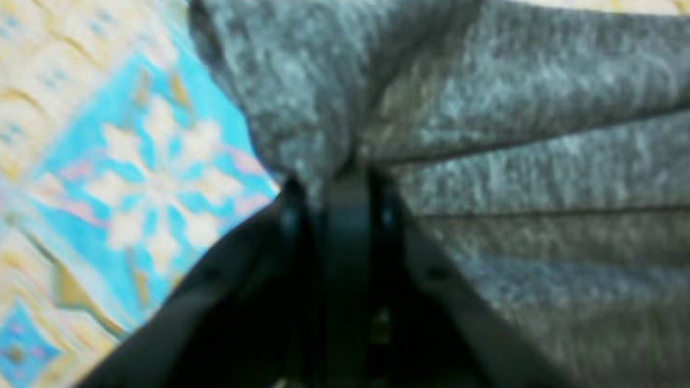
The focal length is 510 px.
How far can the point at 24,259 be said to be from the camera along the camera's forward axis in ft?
0.68

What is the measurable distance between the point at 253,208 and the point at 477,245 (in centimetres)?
8.4

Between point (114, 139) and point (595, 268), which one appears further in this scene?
point (114, 139)

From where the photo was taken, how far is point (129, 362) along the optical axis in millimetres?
66

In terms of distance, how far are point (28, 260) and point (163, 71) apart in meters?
0.10

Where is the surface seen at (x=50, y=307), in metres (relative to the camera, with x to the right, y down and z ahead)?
(-0.120, 0.047, 0.205)

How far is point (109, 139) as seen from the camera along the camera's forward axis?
20.4 centimetres

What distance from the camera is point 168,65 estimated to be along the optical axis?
0.20 meters

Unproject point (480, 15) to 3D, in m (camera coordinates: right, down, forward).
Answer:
(0.042, -0.056, 0.165)

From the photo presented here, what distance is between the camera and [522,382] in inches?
2.53

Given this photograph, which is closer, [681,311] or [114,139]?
[681,311]

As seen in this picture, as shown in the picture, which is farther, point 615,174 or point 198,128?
point 198,128

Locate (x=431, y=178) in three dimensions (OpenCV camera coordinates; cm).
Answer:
(2.8, -0.5, 16.6)

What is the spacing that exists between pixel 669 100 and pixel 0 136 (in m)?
0.24

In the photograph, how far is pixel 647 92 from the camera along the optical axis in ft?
0.52

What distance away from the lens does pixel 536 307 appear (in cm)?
16.0

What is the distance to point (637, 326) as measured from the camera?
15.9cm

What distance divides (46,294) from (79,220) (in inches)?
1.34

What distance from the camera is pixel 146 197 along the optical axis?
0.662 feet

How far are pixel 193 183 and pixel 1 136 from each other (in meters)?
0.08

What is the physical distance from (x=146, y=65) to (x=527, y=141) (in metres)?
0.14
